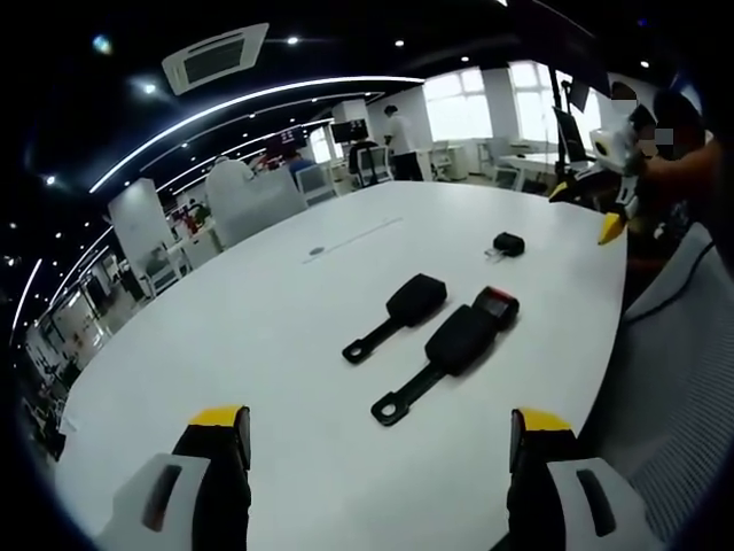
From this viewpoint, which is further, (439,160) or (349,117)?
(349,117)

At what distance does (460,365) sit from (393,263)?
26.0 centimetres

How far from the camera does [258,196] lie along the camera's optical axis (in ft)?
3.398

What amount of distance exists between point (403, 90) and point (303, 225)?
19.265 feet

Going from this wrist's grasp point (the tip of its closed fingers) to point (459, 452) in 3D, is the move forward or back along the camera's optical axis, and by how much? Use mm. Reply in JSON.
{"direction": "forward", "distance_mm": 49}

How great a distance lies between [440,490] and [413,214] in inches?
25.08

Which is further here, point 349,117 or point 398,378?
point 349,117

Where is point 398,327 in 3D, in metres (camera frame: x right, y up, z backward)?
(0.025, -0.043, -0.304)

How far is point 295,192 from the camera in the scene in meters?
1.138

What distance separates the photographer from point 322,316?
361mm

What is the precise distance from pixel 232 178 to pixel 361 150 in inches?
60.97

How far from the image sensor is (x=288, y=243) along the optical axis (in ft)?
2.278

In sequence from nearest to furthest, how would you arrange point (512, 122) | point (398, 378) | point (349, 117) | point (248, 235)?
point (398, 378), point (248, 235), point (512, 122), point (349, 117)

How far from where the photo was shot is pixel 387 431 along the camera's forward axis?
0.198 meters

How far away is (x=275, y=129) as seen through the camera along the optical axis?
4.980 metres

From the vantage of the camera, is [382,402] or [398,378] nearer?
[382,402]

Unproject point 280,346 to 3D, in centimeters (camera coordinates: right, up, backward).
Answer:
(-14.2, -7.6, -32.5)

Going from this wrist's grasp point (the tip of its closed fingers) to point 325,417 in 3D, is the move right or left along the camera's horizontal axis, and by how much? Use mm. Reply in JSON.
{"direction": "left", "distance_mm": 59}

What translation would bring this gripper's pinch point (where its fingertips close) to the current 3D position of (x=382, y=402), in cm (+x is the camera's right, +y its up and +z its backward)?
(0.0, -4.7, -10.5)

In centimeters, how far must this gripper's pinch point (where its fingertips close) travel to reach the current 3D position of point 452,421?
11.3

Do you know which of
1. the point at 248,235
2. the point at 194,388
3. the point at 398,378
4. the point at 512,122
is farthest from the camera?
the point at 512,122

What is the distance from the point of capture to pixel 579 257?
0.329 metres

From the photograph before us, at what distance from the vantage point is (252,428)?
8.59 inches

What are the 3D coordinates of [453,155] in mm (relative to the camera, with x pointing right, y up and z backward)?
(1323, 2449, -3685)

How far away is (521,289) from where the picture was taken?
1.008 feet

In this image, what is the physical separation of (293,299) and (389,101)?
6.442 metres

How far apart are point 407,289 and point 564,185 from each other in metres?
0.306
